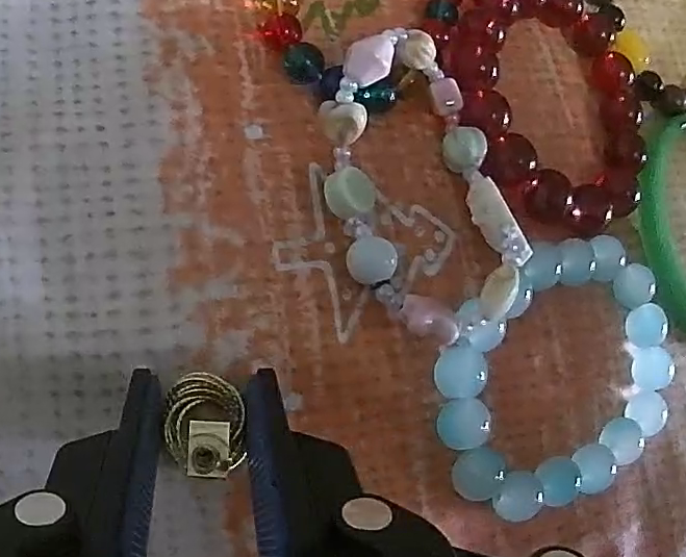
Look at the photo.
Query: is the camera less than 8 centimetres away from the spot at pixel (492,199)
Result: no
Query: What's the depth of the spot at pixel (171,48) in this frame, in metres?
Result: ~0.134 metres
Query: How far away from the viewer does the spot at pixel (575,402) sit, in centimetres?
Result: ~14.4 centimetres
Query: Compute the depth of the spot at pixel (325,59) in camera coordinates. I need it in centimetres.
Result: ~14.6 centimetres
